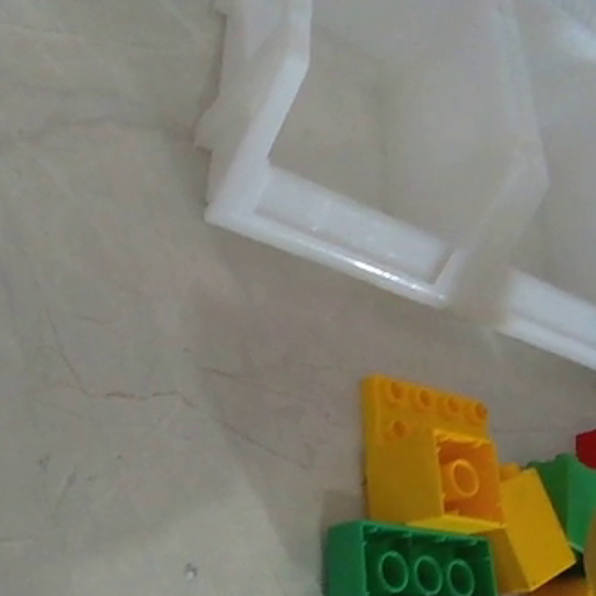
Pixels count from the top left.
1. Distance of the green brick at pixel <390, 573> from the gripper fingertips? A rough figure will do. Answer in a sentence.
From the end effector fingertips to the green brick at pixel <390, 573> it is 0.19 metres.
